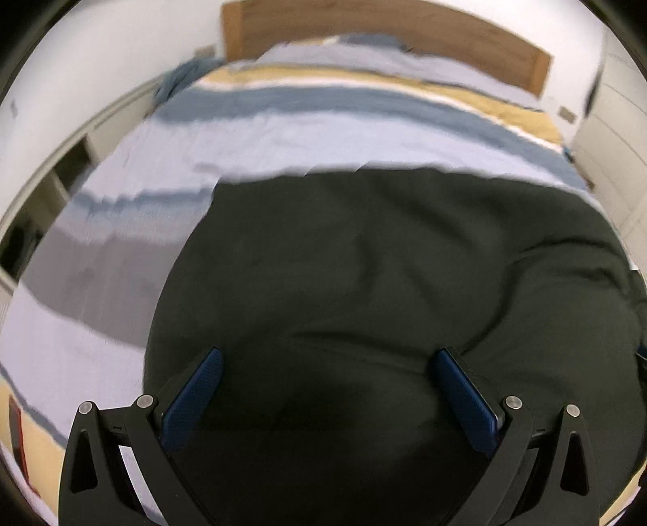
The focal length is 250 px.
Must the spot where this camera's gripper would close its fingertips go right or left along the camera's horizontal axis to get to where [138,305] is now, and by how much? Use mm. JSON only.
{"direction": "left", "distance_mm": 218}

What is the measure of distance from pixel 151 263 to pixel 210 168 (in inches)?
8.13

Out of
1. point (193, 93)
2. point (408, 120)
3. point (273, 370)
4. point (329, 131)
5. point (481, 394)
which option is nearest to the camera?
point (481, 394)

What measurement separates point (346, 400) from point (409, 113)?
2.224 ft

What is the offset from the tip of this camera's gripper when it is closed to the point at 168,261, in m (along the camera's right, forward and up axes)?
(-0.195, 0.129, 0.052)

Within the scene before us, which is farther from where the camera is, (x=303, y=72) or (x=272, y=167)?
(x=303, y=72)

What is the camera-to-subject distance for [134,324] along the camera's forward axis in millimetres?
212

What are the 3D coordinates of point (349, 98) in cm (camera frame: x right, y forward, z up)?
(6.0, 57.0, 49.4)

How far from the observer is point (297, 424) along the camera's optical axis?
9.6 cm

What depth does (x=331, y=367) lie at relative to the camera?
0.112 meters

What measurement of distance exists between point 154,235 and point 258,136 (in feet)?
0.933

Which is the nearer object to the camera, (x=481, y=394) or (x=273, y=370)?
(x=481, y=394)

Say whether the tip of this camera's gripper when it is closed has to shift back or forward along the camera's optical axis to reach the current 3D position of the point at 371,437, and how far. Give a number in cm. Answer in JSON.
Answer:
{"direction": "back", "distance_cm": 4.1}

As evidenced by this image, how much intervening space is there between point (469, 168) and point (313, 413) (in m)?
0.494

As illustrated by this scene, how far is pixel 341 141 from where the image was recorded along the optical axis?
1.365 ft

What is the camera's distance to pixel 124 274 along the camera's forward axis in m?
0.244

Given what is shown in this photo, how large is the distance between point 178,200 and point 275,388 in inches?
13.62

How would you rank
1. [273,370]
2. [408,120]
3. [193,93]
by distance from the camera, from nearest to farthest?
[273,370], [408,120], [193,93]

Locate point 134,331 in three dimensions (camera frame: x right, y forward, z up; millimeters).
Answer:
(-212, 208, -61)

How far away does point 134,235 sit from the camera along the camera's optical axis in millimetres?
281

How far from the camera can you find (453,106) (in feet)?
2.076

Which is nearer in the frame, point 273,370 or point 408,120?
point 273,370

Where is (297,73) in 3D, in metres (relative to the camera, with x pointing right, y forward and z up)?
(-0.120, 0.733, 0.786)

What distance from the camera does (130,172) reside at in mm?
379

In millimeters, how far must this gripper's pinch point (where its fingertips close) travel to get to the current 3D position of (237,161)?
373

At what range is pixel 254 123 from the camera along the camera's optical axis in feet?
1.552

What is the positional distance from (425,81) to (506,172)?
2.135 feet
